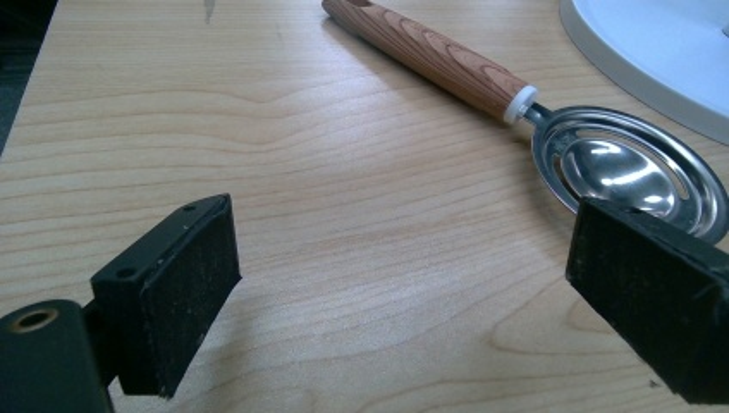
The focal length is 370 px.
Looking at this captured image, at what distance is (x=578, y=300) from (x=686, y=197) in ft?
0.22

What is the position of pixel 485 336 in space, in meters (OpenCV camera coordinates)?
(0.036, 0.039, 0.112)

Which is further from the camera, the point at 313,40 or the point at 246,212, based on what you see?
the point at 313,40

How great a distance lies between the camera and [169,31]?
0.599 feet

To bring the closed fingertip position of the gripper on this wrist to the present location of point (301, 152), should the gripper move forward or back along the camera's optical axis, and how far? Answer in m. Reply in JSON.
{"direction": "forward", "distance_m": 0.033}

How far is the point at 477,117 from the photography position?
0.17m

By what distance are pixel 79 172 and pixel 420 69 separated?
14.4 cm

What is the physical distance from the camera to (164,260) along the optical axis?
0.214 ft

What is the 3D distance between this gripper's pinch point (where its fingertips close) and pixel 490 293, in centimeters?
3.8

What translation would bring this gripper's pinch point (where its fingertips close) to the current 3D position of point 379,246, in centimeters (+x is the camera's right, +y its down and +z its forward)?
(-0.5, 0.6, 1.2)

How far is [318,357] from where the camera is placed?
10.3cm

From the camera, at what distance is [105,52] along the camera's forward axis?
168mm

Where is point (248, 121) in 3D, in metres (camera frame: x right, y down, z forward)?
(-0.048, -0.035, 0.153)

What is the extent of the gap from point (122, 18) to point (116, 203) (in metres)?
0.12

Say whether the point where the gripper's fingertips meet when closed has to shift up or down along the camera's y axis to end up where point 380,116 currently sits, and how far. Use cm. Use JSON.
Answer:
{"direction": "up", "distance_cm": 4.7}

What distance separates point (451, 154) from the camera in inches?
6.11

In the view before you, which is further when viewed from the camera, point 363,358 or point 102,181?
point 102,181

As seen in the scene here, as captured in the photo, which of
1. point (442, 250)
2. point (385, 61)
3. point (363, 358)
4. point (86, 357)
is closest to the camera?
point (86, 357)

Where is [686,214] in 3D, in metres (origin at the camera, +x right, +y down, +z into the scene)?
(0.119, 0.003, 0.136)

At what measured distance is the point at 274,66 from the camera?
0.576 ft

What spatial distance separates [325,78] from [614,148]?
128 mm

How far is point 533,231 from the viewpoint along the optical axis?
137 mm

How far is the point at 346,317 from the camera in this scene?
0.364 ft

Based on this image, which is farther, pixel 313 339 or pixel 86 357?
pixel 313 339

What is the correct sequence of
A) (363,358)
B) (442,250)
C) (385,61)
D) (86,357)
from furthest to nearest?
(385,61) → (442,250) → (363,358) → (86,357)

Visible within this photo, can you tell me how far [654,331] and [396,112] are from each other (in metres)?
0.12
